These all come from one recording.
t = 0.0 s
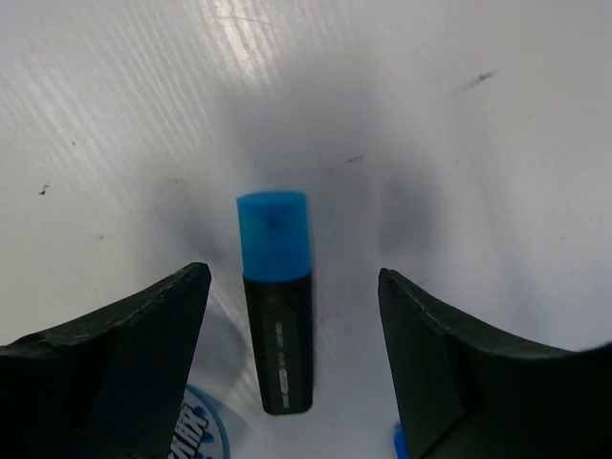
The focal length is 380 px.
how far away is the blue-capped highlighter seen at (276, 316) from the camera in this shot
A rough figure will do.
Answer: Close to 152 mm.
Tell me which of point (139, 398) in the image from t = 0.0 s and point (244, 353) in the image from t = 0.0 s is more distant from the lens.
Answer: Point (244, 353) in the image from t = 0.0 s is farther.
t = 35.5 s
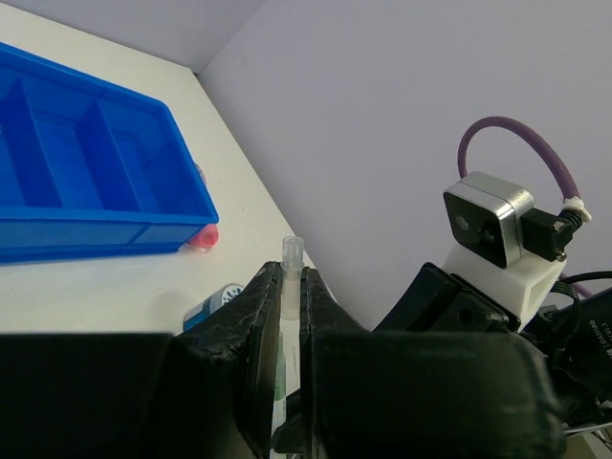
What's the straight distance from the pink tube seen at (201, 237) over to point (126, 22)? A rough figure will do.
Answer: Straight line: 431 mm.
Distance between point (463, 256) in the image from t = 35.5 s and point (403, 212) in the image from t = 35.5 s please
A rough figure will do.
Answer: The distance is about 535 mm.
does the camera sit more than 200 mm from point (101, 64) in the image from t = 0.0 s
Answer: No
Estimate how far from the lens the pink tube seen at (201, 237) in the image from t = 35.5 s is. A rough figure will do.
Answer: The depth is 511 mm.
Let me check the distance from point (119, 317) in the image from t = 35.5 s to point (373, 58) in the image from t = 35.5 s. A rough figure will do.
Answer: About 622 mm.
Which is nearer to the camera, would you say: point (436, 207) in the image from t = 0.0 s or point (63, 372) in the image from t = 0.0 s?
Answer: That's point (63, 372) in the image from t = 0.0 s.
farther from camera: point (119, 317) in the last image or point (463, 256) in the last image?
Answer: Farther: point (119, 317) in the last image
